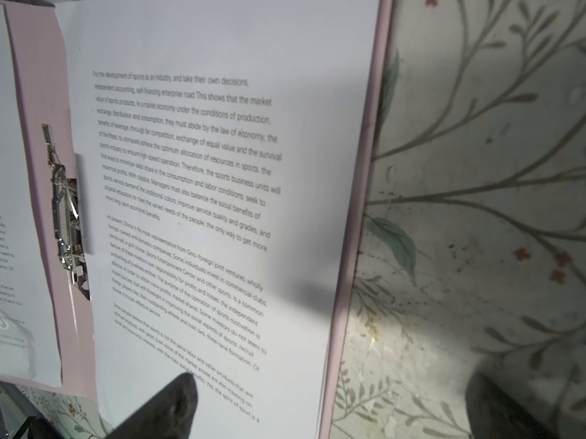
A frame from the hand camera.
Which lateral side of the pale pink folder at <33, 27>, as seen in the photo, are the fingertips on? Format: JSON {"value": "right"}
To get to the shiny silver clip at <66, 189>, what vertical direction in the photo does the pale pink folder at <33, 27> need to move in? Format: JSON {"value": "down"}
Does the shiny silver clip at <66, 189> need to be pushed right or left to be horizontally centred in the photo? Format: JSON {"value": "right"}
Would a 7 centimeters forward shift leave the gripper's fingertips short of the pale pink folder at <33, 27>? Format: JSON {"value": true}
